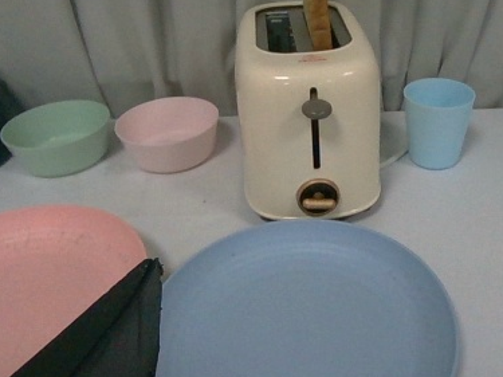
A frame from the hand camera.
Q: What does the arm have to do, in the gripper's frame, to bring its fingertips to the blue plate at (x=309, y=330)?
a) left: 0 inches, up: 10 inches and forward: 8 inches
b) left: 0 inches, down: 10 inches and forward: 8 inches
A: b
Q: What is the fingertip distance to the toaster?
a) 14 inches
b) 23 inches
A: a
